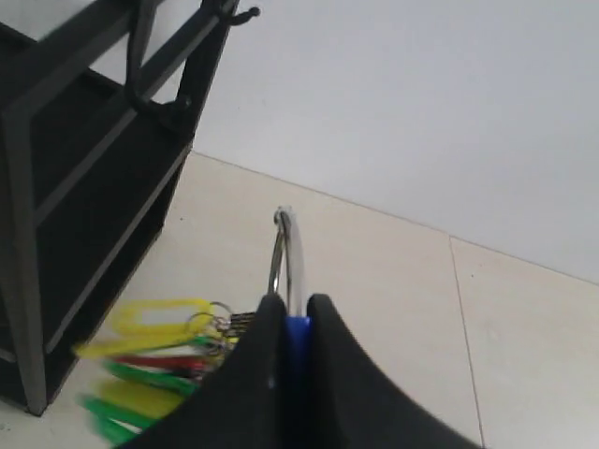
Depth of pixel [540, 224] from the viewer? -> 0.687 metres from the camera.
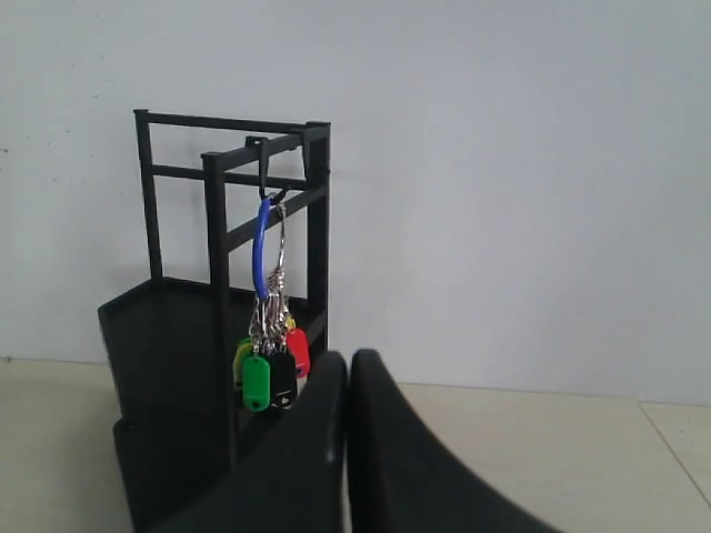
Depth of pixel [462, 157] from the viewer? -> 0.683 metres from the camera.
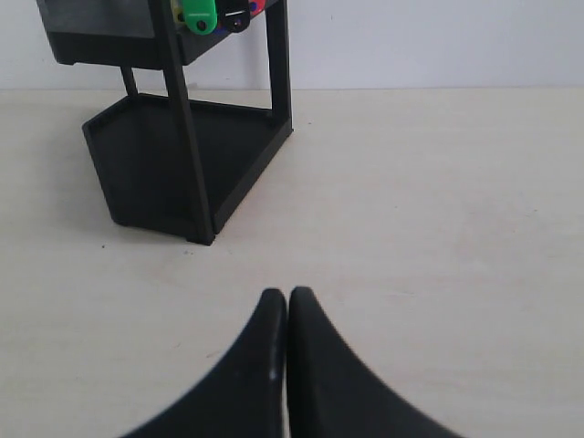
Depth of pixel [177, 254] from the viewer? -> 0.393 metres from the camera.
